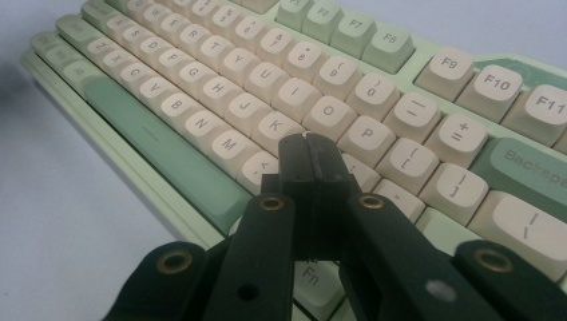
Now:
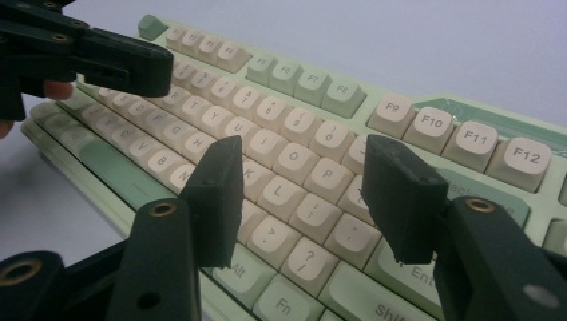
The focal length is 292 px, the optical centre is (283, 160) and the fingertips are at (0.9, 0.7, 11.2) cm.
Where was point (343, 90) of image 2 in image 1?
[390, 39]
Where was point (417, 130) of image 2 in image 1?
[478, 91]
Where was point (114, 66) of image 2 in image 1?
out of view
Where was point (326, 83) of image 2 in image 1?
[372, 30]
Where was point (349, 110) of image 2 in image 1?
[395, 64]
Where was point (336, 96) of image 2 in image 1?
[382, 47]
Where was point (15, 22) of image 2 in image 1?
out of view
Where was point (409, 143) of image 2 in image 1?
[463, 107]
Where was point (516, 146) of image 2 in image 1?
out of view
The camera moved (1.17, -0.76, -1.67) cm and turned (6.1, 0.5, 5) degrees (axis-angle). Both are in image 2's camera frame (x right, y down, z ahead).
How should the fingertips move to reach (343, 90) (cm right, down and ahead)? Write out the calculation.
Same point in image 1: (390, 39)
Lens distortion: small
Without the rotation = (390, 39) rotated by (-6.1, -0.5, -5) degrees = (374, 66)
Shift in x = 374 - 343 = 31 px
Pixels from centre = 374 - 283 = 91 px
Depth = (focal length * move right - pixels from centre * move ahead) / shift = (292 * 1.17 - 91 * (-1.67)) / 31 = (341.64 - (-151.97)) / 31 = 493.61 / 31 = 15.9 cm
Right of the camera = (x - centre x) * depth / focal length = (343 - 283) * 15.9 / 292 = 3.3 cm
Down from the camera = (y - centre y) * depth / focal length = (90 - 160) * 15.9 / 292 = -3.8 cm
From the fingertips = (right, down, depth) - fingertips = (3.3, -3.8, 15.9) - (0.9, 0.7, 11.2) = (2.4, -4.5, 4.7) cm
If I closed now, would that point be between the fingertips? no
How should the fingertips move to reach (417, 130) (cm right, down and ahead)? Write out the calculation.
Same point in image 1: (478, 91)
Lens distortion: small
Without the rotation = (478, 91) rotated by (-6.1, -0.5, -5) degrees = (465, 107)
Shift in x = 465 - 417 = 48 px
Pixels from centre = 465 - 283 = 182 px
Depth = (focal length * move right - pixels from centre * move ahead) / shift = (292 * 1.17 - 182 * (-1.67)) / 48 = (341.64 - (-303.94)) / 48 = 645.58 / 48 = 13.4 cm
Right of the camera = (x - centre x) * depth / focal length = (417 - 283) * 13.4 / 292 = 6.1 cm
Down from the camera = (y - centre y) * depth / focal length = (130 - 160) * 13.4 / 292 = -1.4 cm
From the fingertips = (right, down, depth) - fingertips = (6.1, -1.4, 13.4) - (0.9, 0.7, 11.2) = (5.2, -2.1, 2.2) cm
If I closed now, would that point be between the fingertips? no
